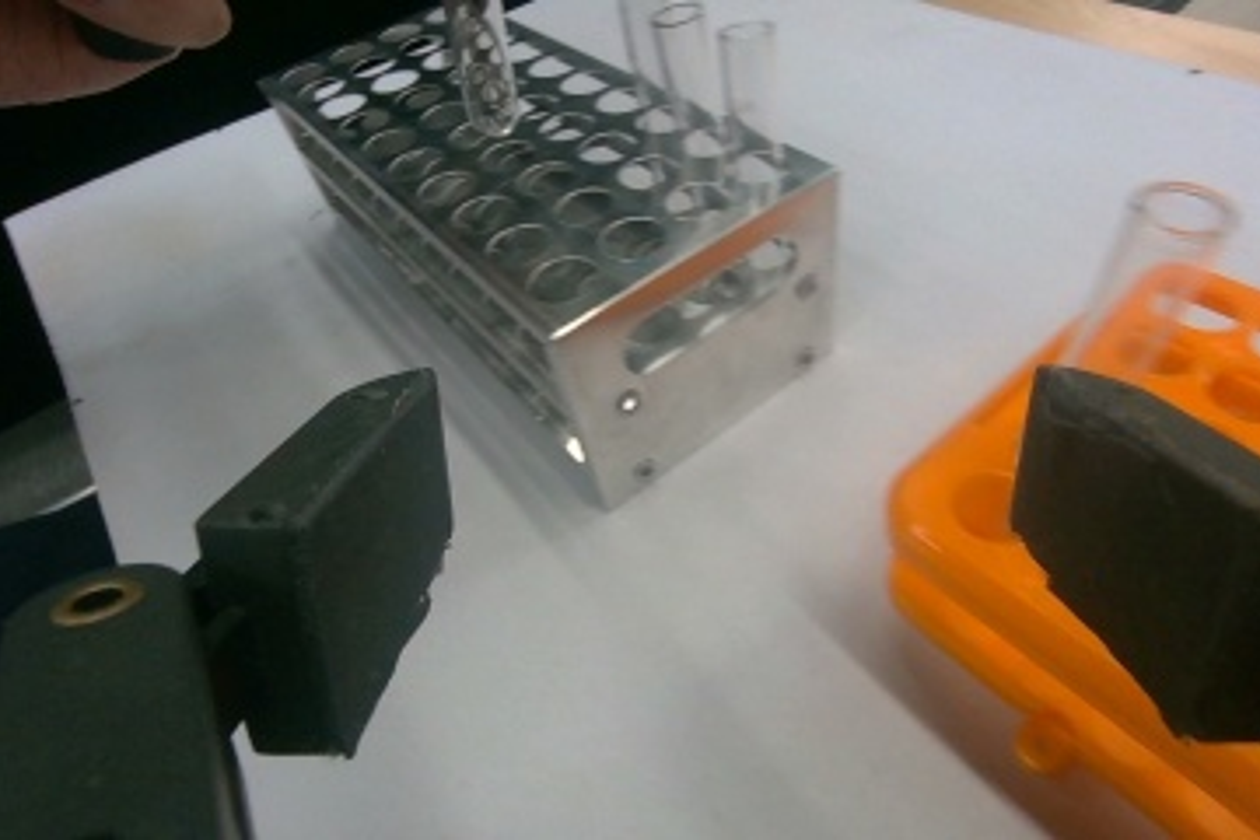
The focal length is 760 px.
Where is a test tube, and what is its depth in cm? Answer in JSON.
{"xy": [1177, 232], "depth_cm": 12.1}
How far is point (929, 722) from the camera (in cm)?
18.4
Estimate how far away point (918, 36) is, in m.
0.430
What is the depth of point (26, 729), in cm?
5.3
